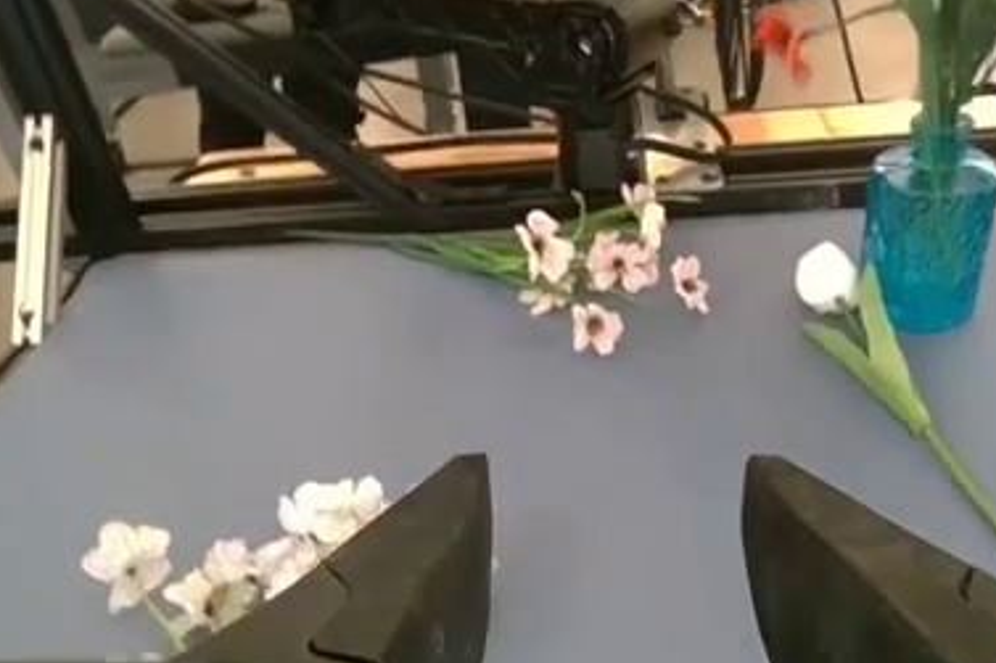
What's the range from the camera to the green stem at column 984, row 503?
0.356 meters.
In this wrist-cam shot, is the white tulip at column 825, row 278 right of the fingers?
Yes.
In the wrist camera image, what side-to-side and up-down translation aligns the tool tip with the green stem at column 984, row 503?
0.176 meters to the right / 0.130 meters down.
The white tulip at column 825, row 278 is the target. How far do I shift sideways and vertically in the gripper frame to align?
0.146 meters to the right / 0.073 meters down.
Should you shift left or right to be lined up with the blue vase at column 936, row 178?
Right.
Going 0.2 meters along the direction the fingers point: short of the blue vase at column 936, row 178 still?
Yes.
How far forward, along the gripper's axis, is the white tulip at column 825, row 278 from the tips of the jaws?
0.358 meters.
